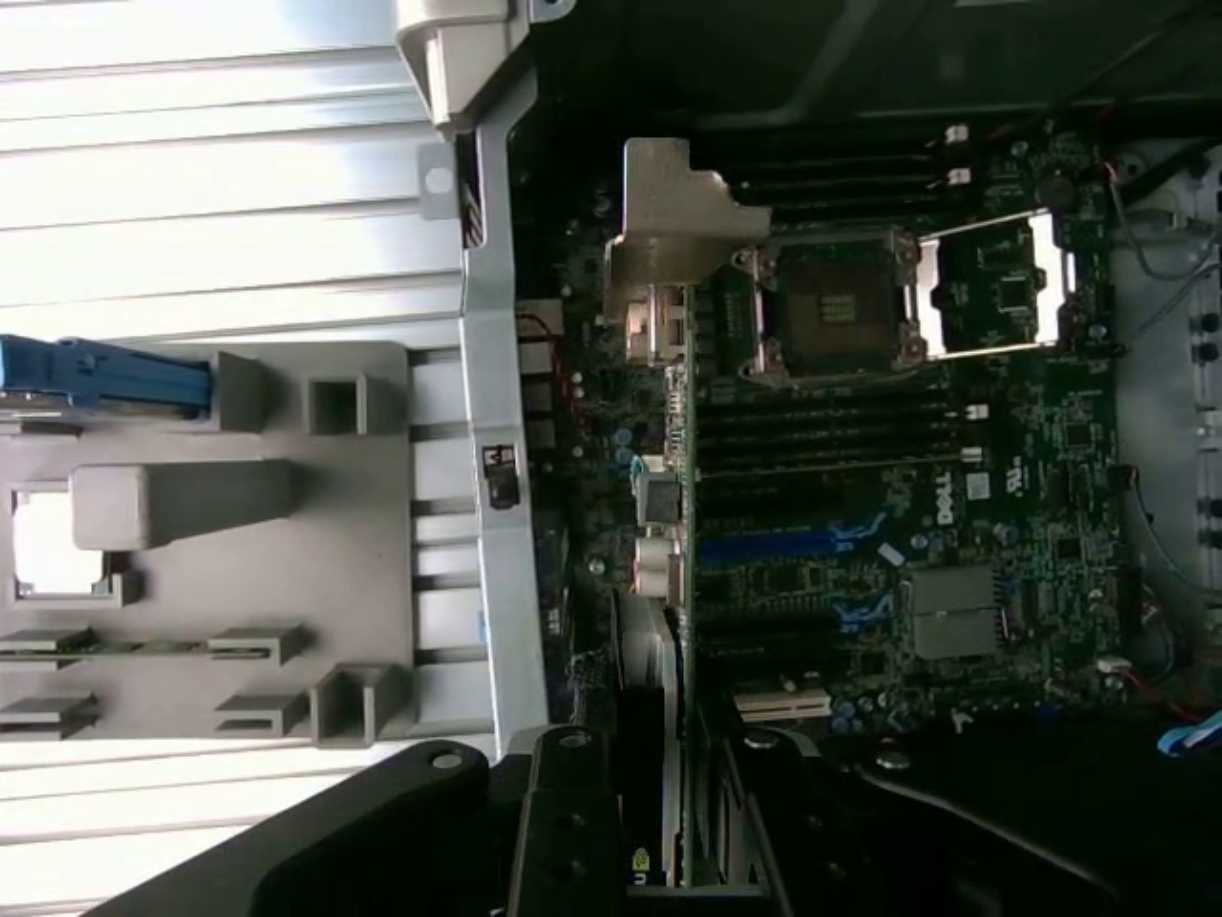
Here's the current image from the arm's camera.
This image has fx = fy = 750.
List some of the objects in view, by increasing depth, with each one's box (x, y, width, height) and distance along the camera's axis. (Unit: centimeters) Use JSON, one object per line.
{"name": "blue plastic part", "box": [0, 334, 212, 79], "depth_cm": 26.6}
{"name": "blue plastic part", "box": [1157, 711, 65, 46], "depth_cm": 29.7}
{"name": "blue plastic part", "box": [832, 592, 62, 42], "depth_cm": 37.6}
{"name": "blue plastic part", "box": [699, 514, 187, 50], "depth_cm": 37.7}
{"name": "green computer motherboard", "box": [684, 136, 441, 598], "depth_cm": 38.3}

